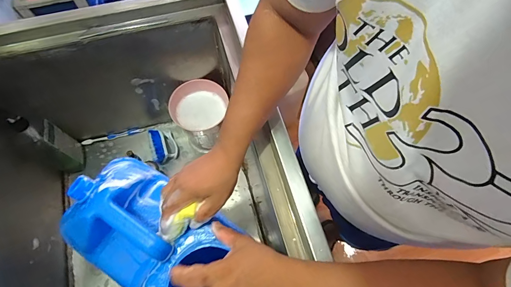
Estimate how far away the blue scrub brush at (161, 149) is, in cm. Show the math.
Opposite edges: (160, 130), (160, 165)
Actual size across the line of sight ~ 10.3 cm
Apparent size = 165 - 130 = 35 px
Focal length ~ 290 px
Distance = focal length * actual size / apparent size = 290 * 10.3 / 35 = 85.3 cm
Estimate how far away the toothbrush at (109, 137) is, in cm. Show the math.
Opposite edges: (81, 144), (144, 128)
Actual size across the line of sight ~ 19.8 cm
Apparent size = sqrt((144 - 81)**2 + (144 - 128)**2) = 65 px
Distance = focal length * actual size / apparent size = 290 * 19.8 / 65 = 88.3 cm
